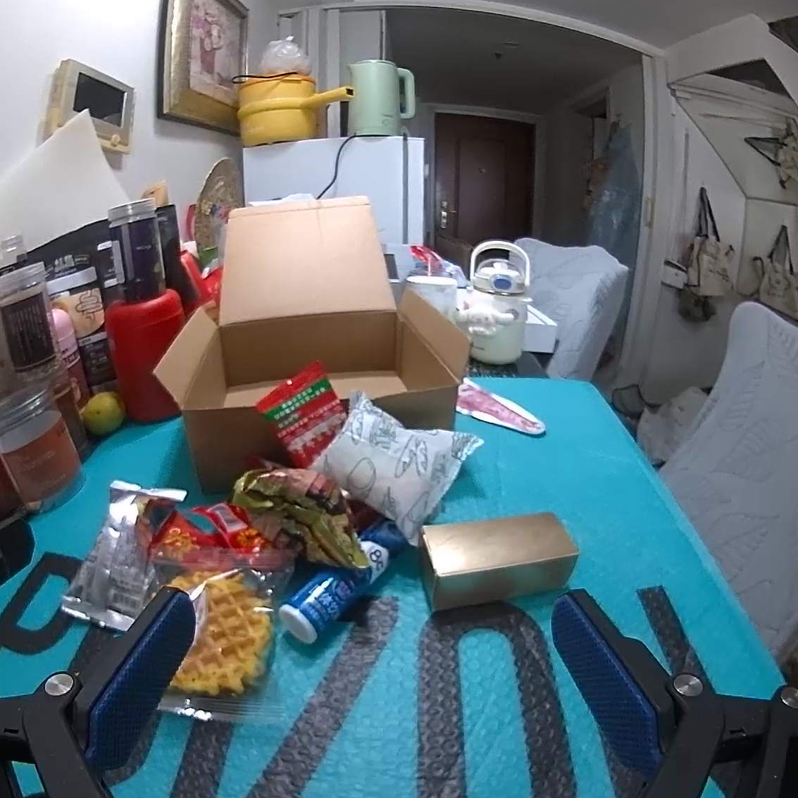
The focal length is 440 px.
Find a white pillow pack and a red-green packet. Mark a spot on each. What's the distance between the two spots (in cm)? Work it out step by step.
White pillow pack: at (401, 465), depth ~ 28.3 cm
Red-green packet: at (302, 414), depth ~ 32.1 cm
Offset across the image ~ 8.1 cm
Depth offset = 32.1 - 28.3 = 3.8 cm
Total distance = sqrt(offset across the image**2 + depth offset**2) = sqrt(8.1**2 + 3.8**2) = 8.9 cm
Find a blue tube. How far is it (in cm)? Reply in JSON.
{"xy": [338, 590], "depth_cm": 25.3}
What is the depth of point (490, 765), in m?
0.177
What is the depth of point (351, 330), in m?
0.547
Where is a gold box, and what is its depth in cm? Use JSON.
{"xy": [499, 558], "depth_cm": 25.6}
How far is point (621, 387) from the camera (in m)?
1.843
